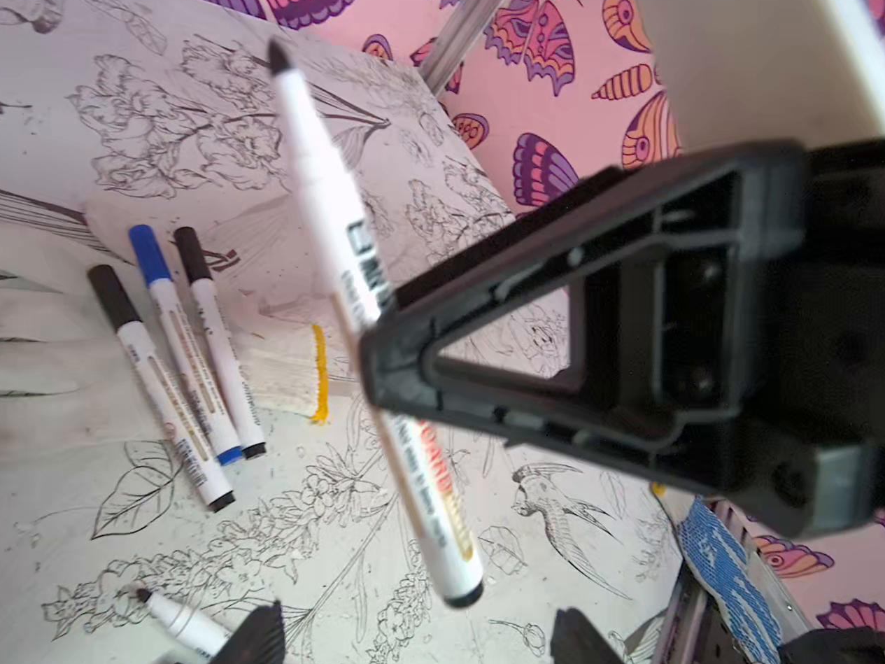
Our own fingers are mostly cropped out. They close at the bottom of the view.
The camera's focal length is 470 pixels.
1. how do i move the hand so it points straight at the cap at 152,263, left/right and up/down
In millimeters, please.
About 152 millimeters left and 16 millimeters up.
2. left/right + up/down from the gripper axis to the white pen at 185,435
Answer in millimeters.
Go 121 millimeters left and 50 millimeters down.
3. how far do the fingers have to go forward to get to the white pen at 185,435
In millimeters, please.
139 millimeters along the approach axis.
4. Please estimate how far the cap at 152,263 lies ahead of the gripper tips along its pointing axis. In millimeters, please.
It's 202 millimeters.
